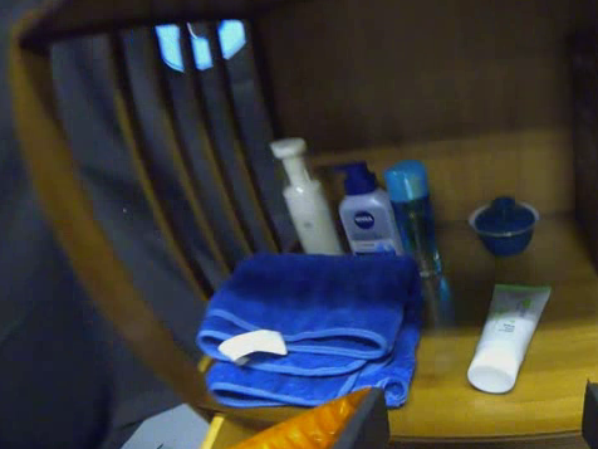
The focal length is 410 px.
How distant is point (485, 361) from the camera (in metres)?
0.249

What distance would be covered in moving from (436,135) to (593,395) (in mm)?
429

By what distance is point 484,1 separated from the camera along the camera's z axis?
36.8cm

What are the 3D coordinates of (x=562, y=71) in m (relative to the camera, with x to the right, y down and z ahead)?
(0.279, -0.209, 0.367)

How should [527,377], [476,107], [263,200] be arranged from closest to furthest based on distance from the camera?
[527,377] < [476,107] < [263,200]

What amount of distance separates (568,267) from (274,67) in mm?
458

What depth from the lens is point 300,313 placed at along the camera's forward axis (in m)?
0.340

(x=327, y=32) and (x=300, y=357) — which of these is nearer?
(x=300, y=357)

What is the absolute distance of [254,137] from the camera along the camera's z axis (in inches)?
20.65

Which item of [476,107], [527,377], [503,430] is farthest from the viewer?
[476,107]

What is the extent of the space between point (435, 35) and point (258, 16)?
23.8 cm

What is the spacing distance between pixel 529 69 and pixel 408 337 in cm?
36.0

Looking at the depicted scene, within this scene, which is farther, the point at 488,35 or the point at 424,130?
the point at 424,130

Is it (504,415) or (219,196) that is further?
(219,196)

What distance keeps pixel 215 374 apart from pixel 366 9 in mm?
462

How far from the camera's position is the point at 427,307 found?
14.91 inches

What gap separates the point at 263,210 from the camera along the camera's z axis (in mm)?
505

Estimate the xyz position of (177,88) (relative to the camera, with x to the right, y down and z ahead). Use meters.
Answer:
(-0.142, -0.154, 0.403)

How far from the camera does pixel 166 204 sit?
1.214ft

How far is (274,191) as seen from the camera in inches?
21.11

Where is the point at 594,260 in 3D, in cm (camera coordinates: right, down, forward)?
(29.0, 4.4, 33.0)

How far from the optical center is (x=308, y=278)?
37.6 centimetres

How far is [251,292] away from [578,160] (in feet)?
1.274
